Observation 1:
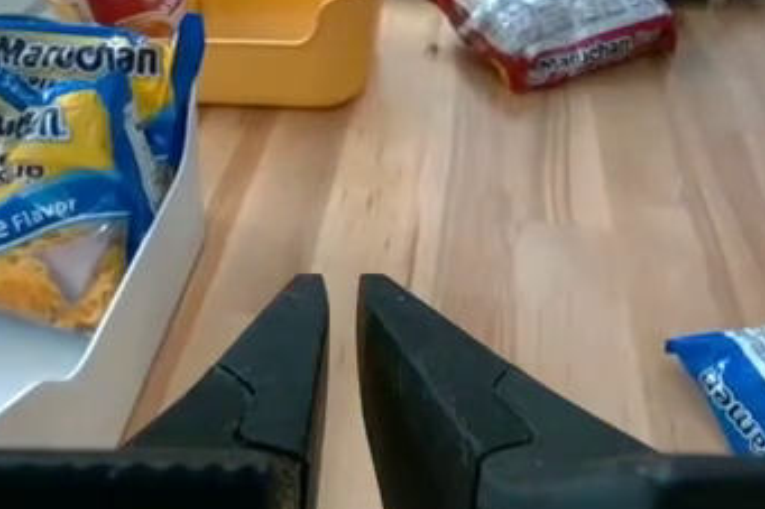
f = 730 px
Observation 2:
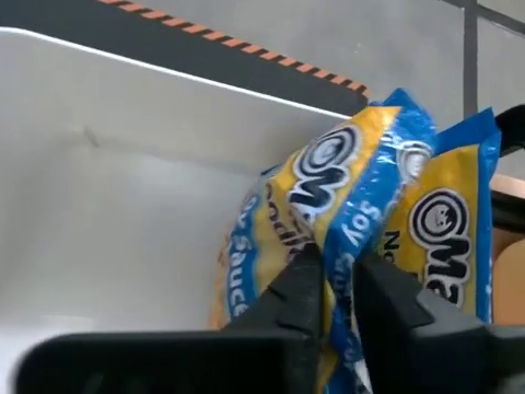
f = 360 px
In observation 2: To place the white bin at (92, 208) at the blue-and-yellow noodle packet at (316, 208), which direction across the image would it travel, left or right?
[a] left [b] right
b
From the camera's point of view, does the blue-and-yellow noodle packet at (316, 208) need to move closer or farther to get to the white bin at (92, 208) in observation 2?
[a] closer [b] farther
b
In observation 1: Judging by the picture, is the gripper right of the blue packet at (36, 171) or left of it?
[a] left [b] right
b
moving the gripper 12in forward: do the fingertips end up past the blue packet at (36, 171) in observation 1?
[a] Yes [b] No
a
